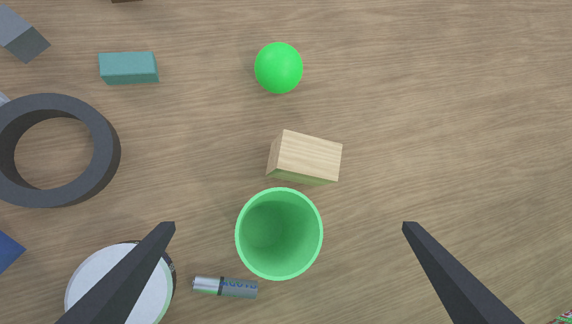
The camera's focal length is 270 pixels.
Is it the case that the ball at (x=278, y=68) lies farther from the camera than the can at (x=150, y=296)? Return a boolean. true
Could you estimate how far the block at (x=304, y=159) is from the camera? about 10.7 inches
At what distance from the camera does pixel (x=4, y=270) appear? about 9.6 inches
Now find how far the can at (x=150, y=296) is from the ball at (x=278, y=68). about 9.9 inches
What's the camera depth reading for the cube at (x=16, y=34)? about 9.9 inches
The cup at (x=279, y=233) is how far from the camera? about 12.2 inches
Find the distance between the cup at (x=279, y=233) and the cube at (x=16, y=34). about 12.6 inches
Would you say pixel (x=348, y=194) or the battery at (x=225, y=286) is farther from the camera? pixel (x=348, y=194)
